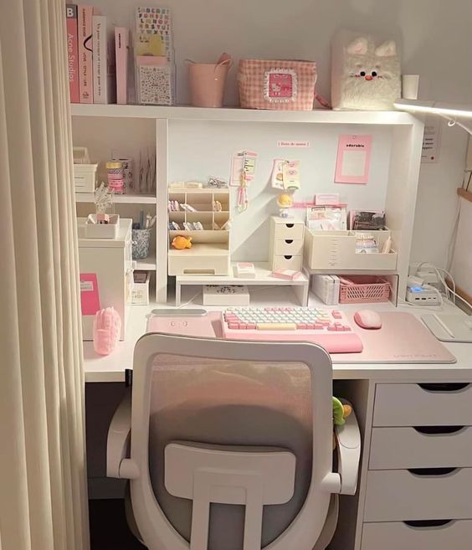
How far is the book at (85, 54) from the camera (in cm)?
204.3
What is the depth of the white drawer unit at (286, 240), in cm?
236.1
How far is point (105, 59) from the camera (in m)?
2.068
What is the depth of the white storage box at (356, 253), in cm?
230.5
